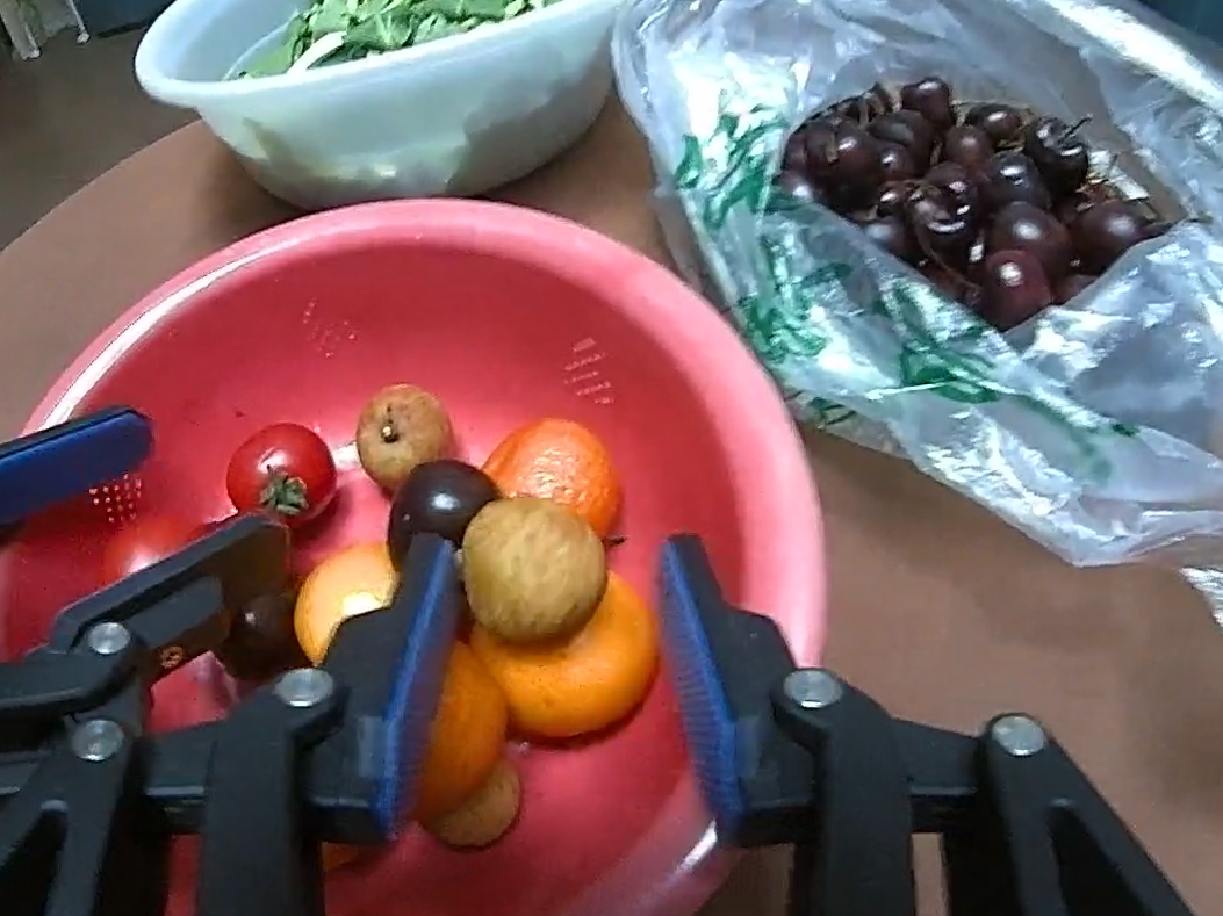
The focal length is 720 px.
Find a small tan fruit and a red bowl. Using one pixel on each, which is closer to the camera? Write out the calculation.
Small tan fruit: pixel (534, 567), depth ≈ 12.6 cm
Red bowl: pixel (522, 316), depth ≈ 18.0 cm
Depths: 12.6 < 18.0
Closer to the camera: small tan fruit
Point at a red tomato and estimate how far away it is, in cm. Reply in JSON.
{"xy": [153, 535], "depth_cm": 15.2}
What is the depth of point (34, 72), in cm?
191.4
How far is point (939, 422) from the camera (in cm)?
14.3
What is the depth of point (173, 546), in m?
0.151
